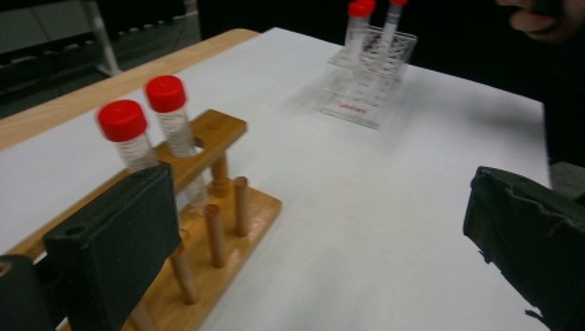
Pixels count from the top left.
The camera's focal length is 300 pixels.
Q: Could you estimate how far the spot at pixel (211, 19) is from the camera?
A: 144 cm
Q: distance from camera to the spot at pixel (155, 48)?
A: 199 cm
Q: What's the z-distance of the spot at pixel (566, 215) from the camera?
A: 6 cm
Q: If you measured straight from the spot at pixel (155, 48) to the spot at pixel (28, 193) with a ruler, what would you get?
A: 202 cm
